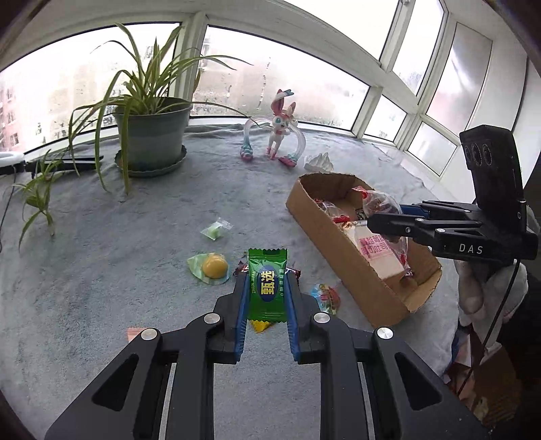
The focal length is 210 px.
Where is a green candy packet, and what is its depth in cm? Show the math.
Position in the image: (265, 263)
Endpoints: (267, 249), (267, 321)
Apparent size = 321 - 249 = 72 px
True size ≈ 4.5 cm
Depth = focal length × true size / apparent size = 210 × 4.5 / 72 = 13.1 cm
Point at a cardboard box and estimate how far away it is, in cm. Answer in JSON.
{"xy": [384, 304], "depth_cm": 20.3}
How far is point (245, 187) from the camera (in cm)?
37.0
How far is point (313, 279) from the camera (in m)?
0.261
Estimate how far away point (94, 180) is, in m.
0.278
